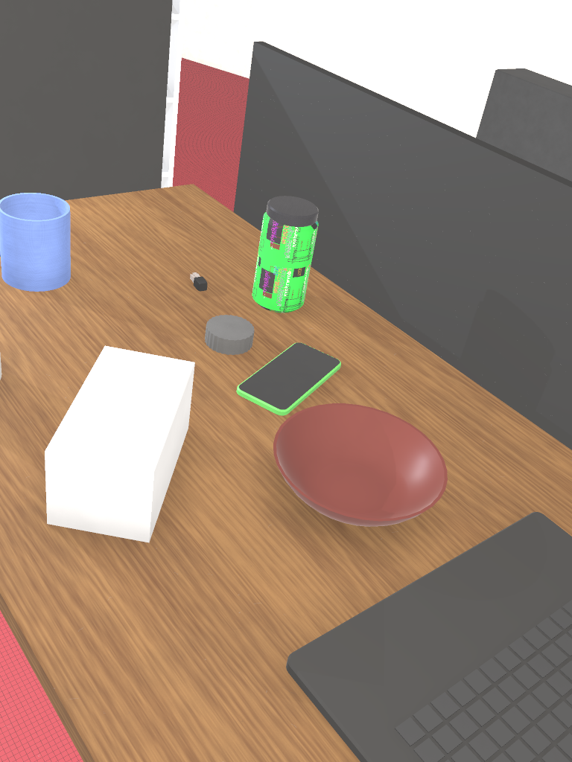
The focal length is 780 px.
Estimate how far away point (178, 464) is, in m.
0.78
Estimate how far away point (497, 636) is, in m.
0.65
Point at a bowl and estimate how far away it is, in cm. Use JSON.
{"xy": [360, 464], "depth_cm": 81.2}
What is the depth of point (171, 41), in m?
2.41
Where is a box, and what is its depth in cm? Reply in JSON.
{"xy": [119, 444], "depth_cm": 65.8}
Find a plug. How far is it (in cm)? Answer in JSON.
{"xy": [199, 282], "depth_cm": 106.2}
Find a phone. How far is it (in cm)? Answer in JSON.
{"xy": [289, 379], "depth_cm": 91.3}
